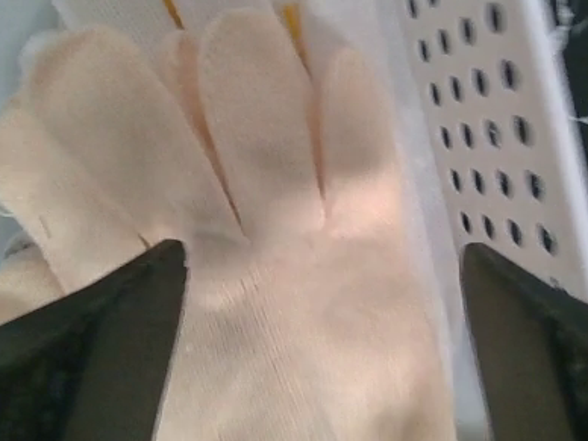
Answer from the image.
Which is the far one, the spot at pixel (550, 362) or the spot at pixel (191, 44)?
The spot at pixel (191, 44) is deeper.
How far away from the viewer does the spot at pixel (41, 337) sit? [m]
0.089 m, roughly.
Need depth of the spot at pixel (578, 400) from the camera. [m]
Looks like 0.082 m.
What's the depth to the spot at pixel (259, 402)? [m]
Its depth is about 0.161 m.
